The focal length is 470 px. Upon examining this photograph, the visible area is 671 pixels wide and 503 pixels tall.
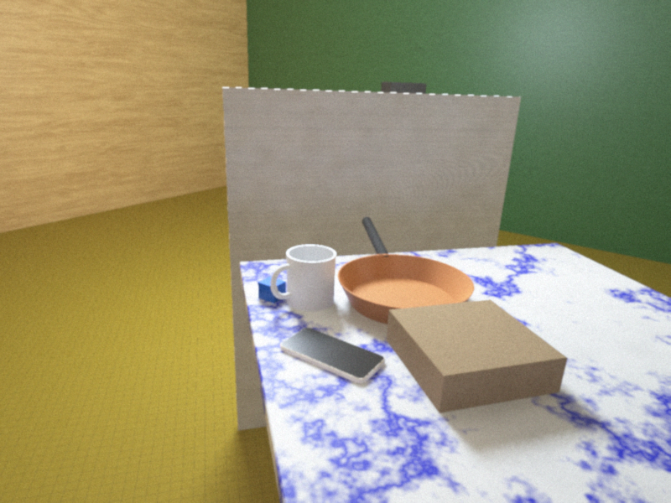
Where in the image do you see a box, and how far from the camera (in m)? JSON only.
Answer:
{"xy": [473, 355], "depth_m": 0.583}

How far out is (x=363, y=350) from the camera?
66.8cm

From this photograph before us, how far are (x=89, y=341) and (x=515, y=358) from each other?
5.936 feet

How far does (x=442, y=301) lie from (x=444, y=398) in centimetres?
30.3

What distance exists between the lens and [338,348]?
26.37 inches

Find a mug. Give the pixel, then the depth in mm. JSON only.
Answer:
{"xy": [308, 277], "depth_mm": 768}

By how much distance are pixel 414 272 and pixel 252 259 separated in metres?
0.52

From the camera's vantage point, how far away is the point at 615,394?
0.61 meters

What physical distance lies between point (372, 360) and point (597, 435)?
27.8 centimetres

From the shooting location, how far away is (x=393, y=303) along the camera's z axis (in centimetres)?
81.9

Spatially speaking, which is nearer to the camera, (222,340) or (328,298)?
(328,298)

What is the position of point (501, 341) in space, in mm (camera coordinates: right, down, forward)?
(219, 119, 616)

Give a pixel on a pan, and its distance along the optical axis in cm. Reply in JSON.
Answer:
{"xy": [399, 281], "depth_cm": 91.3}

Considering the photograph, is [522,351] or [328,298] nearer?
[522,351]

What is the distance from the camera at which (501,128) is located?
132.3 cm

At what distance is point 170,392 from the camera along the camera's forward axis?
1.61m

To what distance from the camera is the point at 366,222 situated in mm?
1053

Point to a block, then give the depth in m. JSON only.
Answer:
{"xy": [267, 290], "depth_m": 0.812}

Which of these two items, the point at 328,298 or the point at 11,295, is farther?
the point at 11,295

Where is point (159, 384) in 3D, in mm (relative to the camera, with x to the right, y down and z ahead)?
(-622, 470, 1651)

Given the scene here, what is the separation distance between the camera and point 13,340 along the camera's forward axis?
6.164 ft
